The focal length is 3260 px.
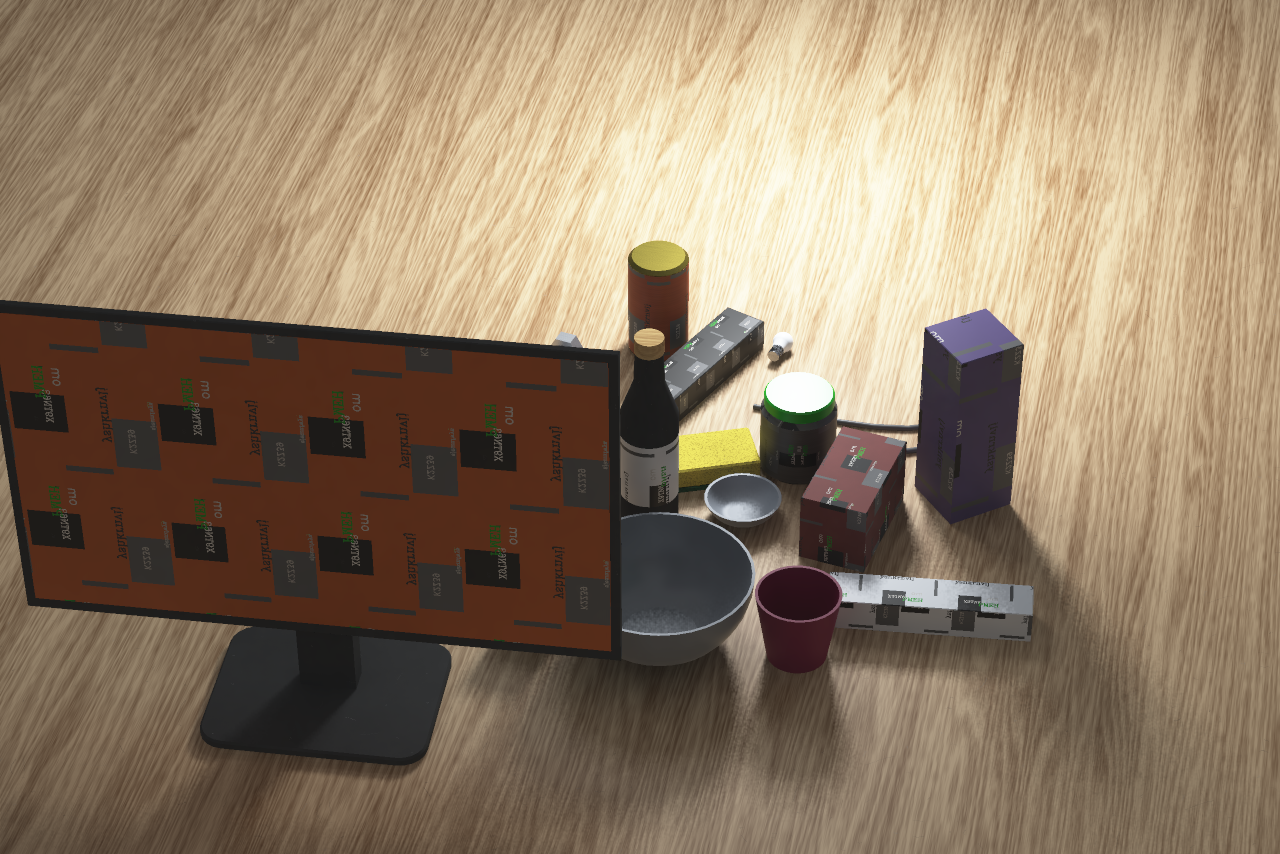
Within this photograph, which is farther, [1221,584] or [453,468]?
[1221,584]

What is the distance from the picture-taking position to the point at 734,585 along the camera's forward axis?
3.213m

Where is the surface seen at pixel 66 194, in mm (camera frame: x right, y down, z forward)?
(-675, -274, 3842)

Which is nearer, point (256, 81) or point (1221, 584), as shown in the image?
point (1221, 584)

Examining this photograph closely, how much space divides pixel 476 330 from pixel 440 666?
0.571m

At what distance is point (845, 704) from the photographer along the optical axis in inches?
123.40

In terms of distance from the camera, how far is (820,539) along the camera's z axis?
129.34 inches

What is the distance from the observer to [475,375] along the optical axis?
9.429 feet

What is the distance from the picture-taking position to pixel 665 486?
3300mm

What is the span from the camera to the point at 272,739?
3.083m

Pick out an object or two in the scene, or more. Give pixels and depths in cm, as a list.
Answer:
- bottle (649, 433): 325.3 cm
- bowl (742, 499): 337.7 cm

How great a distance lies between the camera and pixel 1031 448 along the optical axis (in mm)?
3451

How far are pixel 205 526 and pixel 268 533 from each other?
0.060 m

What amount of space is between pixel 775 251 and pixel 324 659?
2.894 feet

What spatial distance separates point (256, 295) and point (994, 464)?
0.887 meters

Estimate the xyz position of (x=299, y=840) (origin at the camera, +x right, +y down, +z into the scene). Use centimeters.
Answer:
(-31.2, 37.9, 299.0)

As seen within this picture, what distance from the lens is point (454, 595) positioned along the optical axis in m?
3.034

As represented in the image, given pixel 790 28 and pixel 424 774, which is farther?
pixel 790 28
